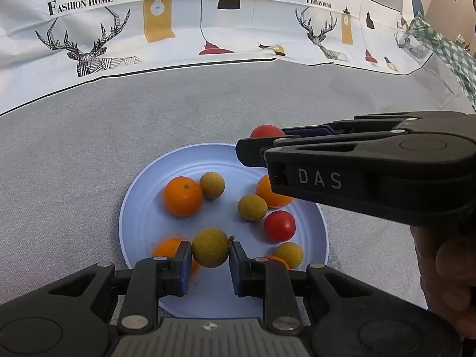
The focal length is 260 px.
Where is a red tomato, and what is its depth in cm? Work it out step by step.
Position in the image: (279, 226)
Opposite edges: (279, 210), (279, 241)
Size in pixels = 241 - 210 = 31 px
Actual size ≈ 3.1 cm
Depth = focal length × actual size / size in pixels = 260 × 3.1 / 31 = 26.0 cm
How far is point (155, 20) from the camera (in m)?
0.449
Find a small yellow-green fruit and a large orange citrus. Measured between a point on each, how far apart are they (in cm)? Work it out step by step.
Small yellow-green fruit: at (252, 207), depth ≈ 25.1 cm
Large orange citrus: at (181, 198), depth ≈ 23.8 cm
Difference in the image plane ≈ 6.9 cm
Depth difference = 25.1 - 23.8 = 1.3 cm
Total distance = √(difference in the image plane² + depth difference²) = √(6.9² + 1.3²) = 7.0 cm
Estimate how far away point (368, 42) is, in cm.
71.0
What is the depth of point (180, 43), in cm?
47.6
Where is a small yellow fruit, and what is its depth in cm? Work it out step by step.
Position in the image: (212, 184)
Opposite edges: (208, 172), (217, 197)
Size in pixels = √((217 - 208)² + (197 - 172)²) = 27 px
Actual size ≈ 2.8 cm
Depth = focal length × actual size / size in pixels = 260 × 2.8 / 27 = 27.0 cm
